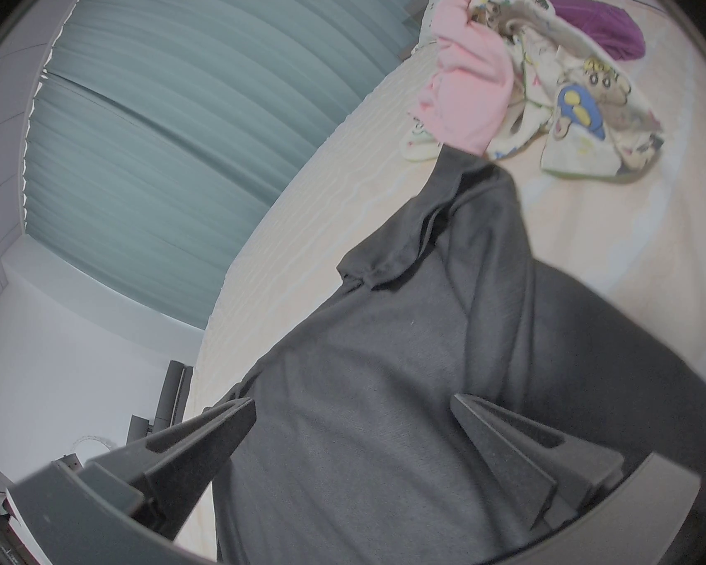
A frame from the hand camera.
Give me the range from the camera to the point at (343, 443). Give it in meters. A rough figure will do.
0.13 m

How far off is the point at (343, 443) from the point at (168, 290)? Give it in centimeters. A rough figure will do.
235 cm

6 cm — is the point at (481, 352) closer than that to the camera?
no

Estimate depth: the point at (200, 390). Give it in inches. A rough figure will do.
22 in

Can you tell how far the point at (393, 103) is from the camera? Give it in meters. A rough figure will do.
0.45 m

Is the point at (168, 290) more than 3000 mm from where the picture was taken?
no

